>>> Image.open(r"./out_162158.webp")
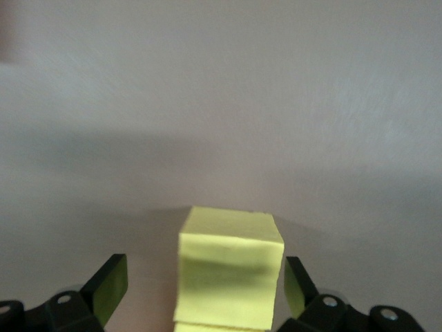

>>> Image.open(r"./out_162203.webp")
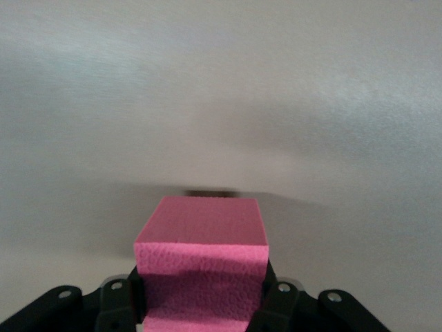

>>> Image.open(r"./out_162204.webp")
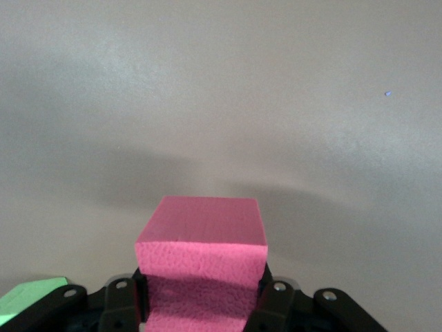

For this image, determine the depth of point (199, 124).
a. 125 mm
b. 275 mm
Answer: b.
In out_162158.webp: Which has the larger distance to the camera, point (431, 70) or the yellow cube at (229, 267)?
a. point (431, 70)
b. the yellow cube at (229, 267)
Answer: a.
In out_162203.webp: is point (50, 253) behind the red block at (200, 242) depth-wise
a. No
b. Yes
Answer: b.
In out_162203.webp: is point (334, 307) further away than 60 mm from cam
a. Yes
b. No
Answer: a.
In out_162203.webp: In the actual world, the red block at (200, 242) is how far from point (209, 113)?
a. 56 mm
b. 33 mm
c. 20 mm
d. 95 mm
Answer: d.
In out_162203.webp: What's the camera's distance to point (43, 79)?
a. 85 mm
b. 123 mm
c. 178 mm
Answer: c.
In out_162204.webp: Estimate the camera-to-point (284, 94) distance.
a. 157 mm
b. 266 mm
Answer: b.
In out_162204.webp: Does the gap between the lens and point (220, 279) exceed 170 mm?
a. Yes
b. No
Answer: b.
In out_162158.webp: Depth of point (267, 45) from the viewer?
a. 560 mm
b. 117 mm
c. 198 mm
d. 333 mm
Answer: c.
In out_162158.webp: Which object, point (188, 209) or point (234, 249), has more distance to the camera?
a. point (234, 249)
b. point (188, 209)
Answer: b.
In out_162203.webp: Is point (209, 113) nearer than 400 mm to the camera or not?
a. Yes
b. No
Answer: a.
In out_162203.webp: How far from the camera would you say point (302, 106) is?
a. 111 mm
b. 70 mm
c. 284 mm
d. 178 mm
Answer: d.
